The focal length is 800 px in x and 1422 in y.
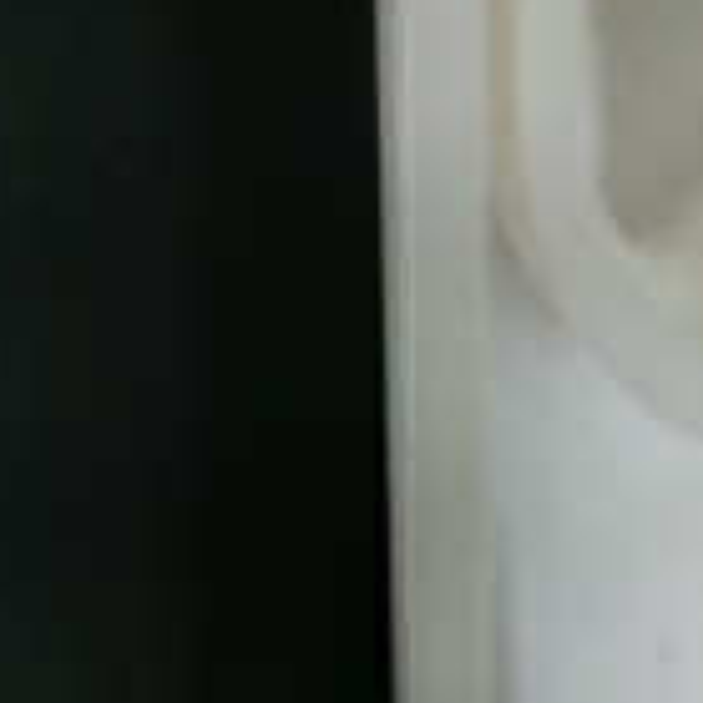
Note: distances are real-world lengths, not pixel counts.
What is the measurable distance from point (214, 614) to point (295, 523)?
0.46 inches

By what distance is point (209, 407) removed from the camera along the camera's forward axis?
0.093 meters

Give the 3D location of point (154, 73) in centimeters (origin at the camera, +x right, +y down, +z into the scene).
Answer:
(-2.1, -1.7, 8.9)

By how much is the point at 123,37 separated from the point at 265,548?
3.6cm

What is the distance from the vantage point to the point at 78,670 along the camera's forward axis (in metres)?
0.097

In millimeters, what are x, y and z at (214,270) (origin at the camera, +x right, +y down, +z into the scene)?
(-15, -5, 91)

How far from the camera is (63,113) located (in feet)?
0.292

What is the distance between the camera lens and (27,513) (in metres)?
0.094

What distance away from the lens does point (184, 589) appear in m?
0.095

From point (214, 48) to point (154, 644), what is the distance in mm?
40

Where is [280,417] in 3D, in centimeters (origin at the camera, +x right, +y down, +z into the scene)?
(-0.8, 0.4, 9.3)

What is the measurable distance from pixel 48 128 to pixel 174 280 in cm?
1.6

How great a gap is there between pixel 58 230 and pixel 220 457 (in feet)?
0.074

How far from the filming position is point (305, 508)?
95 millimetres

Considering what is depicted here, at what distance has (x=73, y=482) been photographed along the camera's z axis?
9.4cm

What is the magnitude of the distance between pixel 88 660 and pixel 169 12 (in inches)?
1.73

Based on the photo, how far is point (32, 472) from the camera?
0.094m

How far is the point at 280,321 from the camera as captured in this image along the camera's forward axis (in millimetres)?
92
